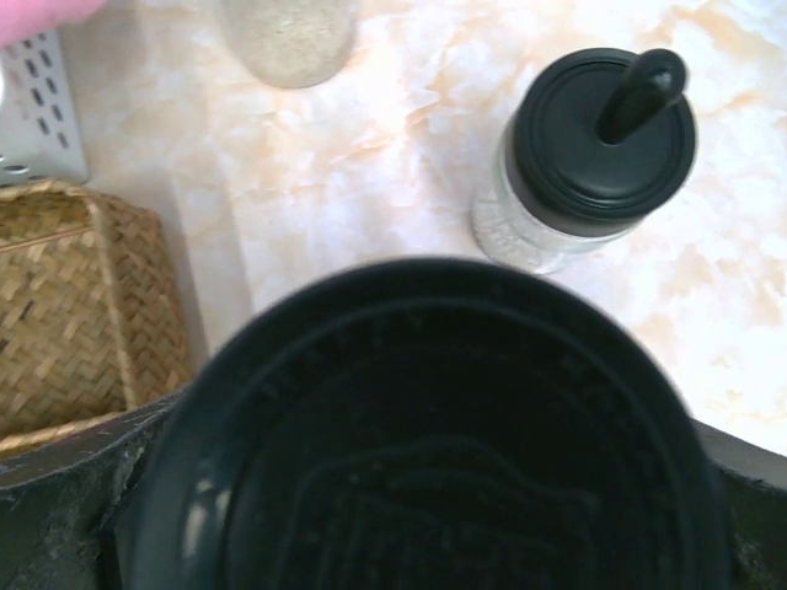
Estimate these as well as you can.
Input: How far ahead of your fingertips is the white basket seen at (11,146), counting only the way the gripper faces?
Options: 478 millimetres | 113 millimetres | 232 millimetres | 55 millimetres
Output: 113 millimetres
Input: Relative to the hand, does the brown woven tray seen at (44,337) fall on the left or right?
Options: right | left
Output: left
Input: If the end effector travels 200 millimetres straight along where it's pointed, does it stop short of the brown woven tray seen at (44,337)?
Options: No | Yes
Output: No
